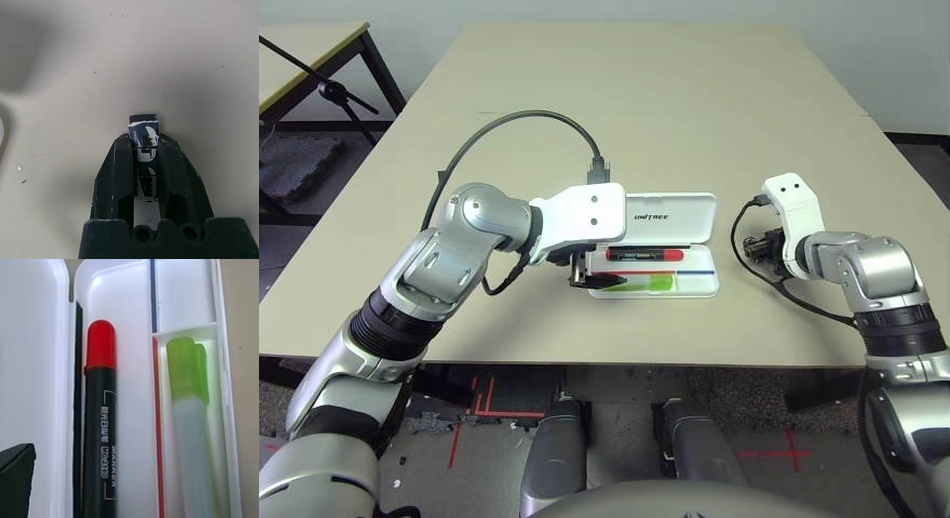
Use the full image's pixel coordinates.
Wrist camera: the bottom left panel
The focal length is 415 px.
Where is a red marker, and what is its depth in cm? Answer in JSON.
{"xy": [100, 439], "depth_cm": 21.6}
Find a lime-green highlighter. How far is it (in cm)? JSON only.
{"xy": [195, 450], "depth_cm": 20.0}
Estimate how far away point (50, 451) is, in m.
0.220
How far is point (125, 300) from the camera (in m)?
0.244
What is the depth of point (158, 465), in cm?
21.3
